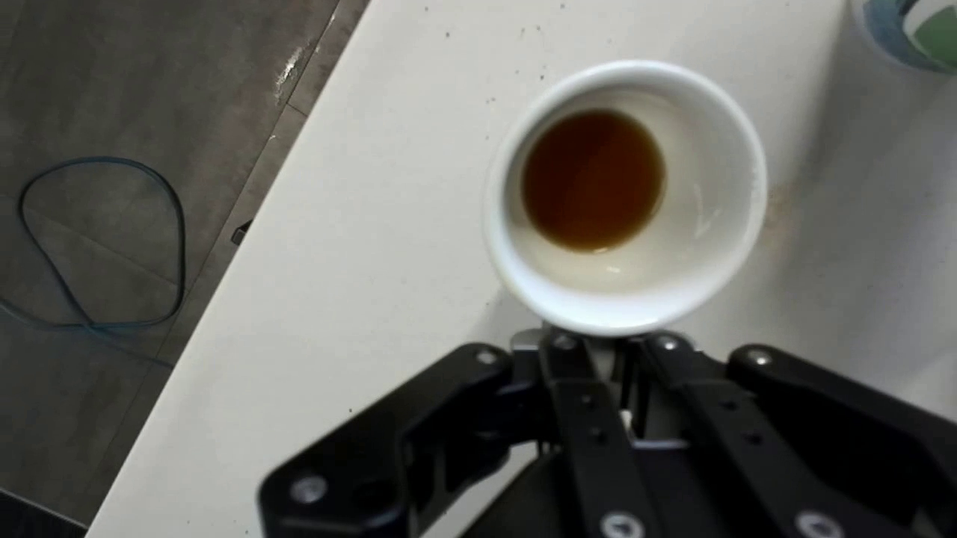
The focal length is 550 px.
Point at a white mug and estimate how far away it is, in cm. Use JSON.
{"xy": [613, 292], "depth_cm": 14.8}
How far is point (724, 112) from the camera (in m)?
0.123
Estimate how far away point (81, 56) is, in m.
1.000
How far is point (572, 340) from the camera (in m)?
0.134
